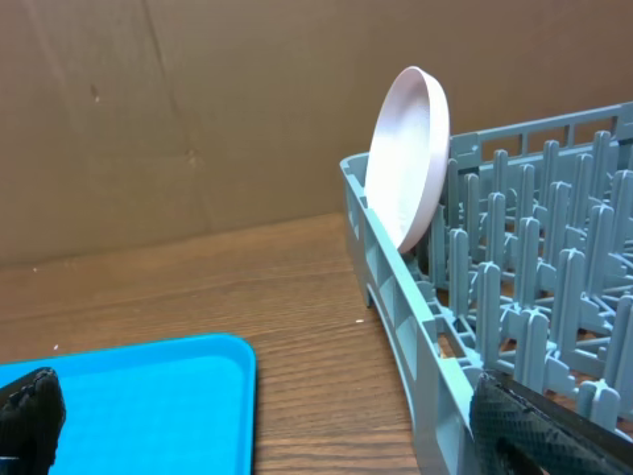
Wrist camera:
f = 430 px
end effector to the grey dish rack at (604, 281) axial = 24.1 centimeters
the white plate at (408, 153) distance (gripper tips) = 39.1 centimeters
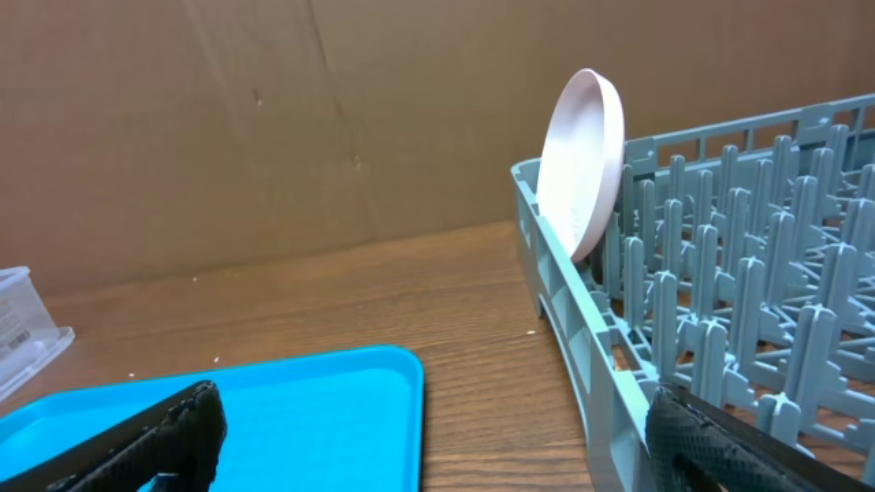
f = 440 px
end effector to the white plate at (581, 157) axial = 36.3 centimeters
the grey dish rack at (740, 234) distance (gripper tips) = 39.1 centimeters
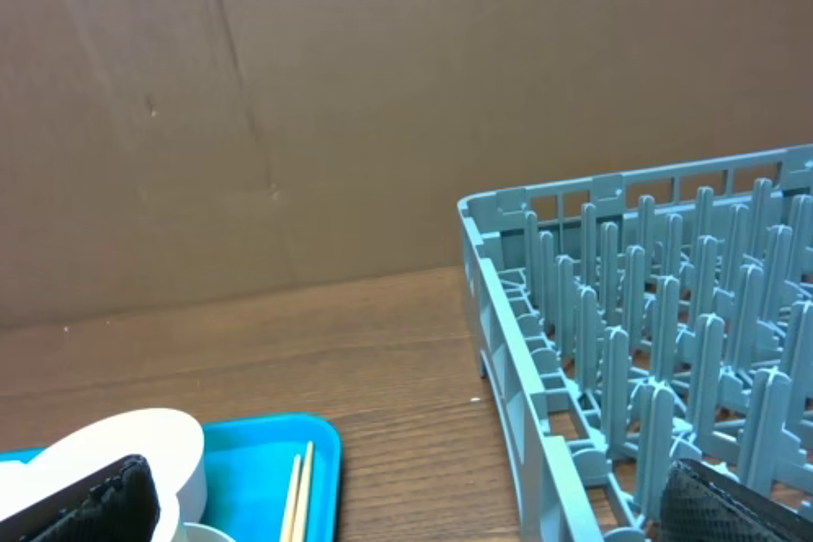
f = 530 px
end effector to the dish rack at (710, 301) axial = 26.6 centimeters
